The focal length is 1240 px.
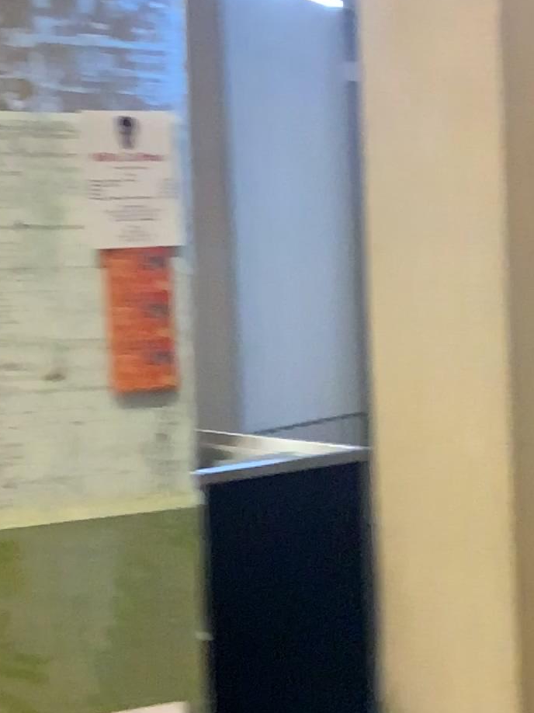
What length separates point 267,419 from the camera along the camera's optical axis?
4038mm

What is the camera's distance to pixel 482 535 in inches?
90.0

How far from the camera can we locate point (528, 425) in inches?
84.6

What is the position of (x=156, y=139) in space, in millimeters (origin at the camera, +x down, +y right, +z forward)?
(-336, -170, 1930)

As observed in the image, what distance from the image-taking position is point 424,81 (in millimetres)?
2333

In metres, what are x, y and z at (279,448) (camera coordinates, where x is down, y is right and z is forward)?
(0.25, 0.03, 3.33)

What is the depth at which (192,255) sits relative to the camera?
415 centimetres

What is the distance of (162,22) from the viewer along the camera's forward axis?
6.37 ft

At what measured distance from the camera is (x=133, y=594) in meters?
1.99

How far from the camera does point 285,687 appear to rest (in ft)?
10.0

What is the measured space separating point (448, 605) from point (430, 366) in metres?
0.47

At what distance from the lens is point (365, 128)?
2.40 meters

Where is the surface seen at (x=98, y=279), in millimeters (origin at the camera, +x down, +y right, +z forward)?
(-120, -262, 1953)
